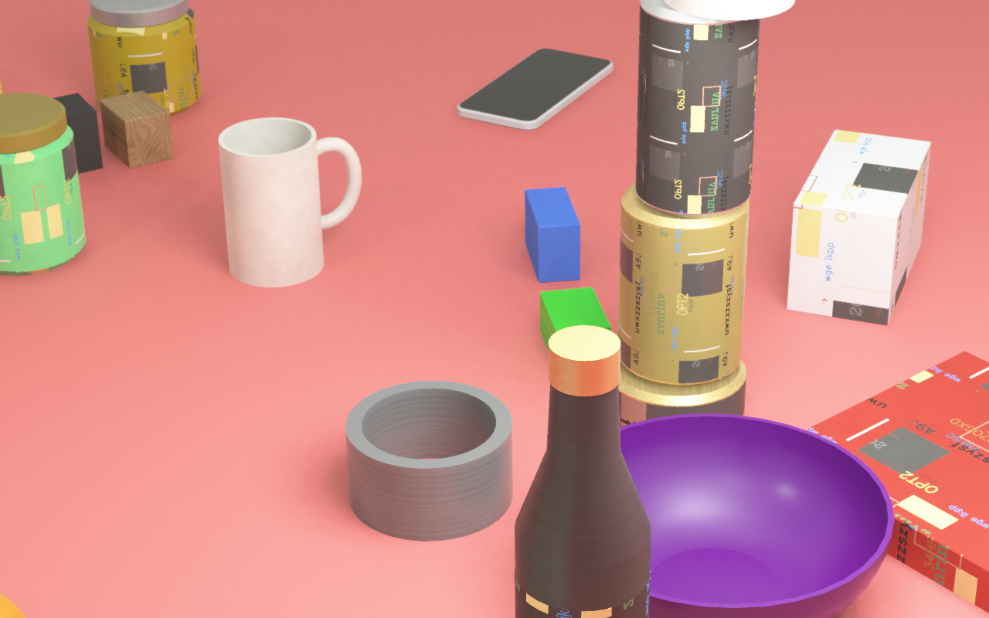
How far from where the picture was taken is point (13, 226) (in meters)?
1.38

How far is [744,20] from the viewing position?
1089mm

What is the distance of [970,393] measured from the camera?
3.934ft

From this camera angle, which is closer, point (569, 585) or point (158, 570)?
point (569, 585)

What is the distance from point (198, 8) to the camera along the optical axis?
187.4 cm

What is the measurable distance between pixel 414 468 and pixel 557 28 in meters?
0.80

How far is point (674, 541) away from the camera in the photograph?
110.6 cm

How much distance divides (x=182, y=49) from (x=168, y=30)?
2.3cm

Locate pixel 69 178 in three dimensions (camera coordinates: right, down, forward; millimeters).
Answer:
(-293, -90, 1395)

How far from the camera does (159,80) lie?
1.63m

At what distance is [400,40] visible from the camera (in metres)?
1.80

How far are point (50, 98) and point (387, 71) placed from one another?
1.294 ft

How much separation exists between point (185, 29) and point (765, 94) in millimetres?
478

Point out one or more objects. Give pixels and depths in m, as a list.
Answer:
- bowl [754,517]: 1.113 m
- phone [535,89]: 1.670 m

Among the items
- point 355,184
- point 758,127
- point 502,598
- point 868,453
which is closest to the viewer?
point 502,598

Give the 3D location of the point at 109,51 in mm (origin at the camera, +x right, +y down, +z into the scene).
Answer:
(-308, -206, 1615)

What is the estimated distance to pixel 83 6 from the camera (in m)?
1.88

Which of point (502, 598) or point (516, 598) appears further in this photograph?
point (502, 598)
